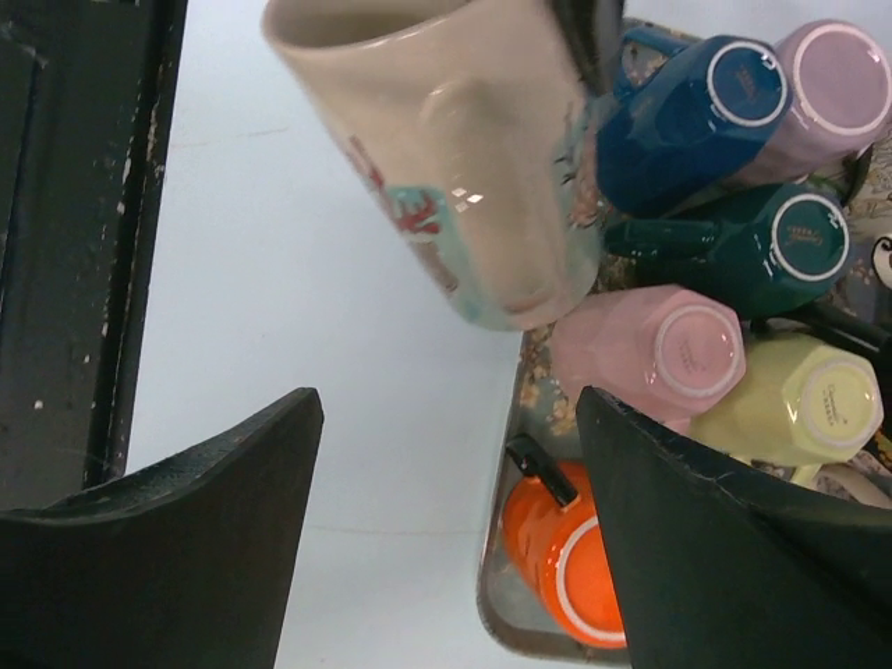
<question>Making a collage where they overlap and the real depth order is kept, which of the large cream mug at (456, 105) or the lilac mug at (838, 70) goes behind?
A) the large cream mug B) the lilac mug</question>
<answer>B</answer>
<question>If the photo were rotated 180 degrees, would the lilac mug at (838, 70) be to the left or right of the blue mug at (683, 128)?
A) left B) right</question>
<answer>A</answer>
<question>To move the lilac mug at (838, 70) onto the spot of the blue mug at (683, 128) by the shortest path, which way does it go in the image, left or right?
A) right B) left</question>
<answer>B</answer>
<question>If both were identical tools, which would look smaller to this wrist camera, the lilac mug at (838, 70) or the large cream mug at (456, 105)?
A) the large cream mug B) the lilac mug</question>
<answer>B</answer>
